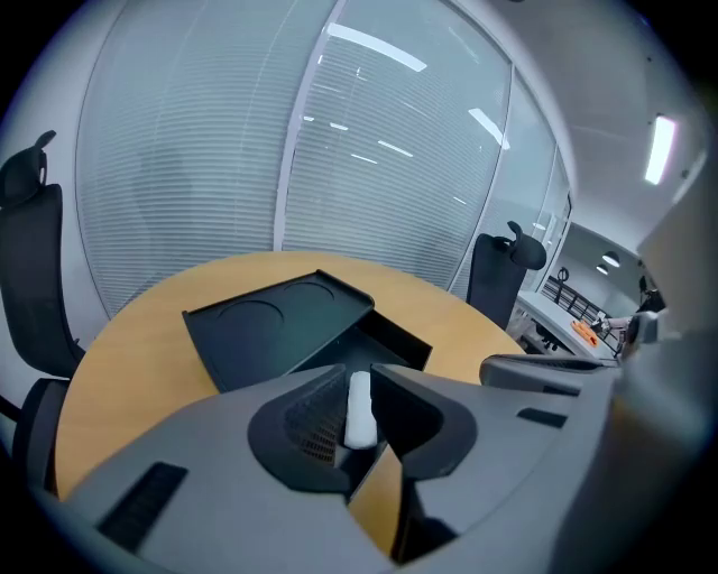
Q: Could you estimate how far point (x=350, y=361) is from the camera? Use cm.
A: 24.3 cm.
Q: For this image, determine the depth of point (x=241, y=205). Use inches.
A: 19.6 in.
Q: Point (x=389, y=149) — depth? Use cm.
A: 56.9 cm.
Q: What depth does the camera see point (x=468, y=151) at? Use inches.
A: 26.5 in.
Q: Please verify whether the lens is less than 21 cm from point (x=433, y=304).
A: No.
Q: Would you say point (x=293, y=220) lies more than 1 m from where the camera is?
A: No.
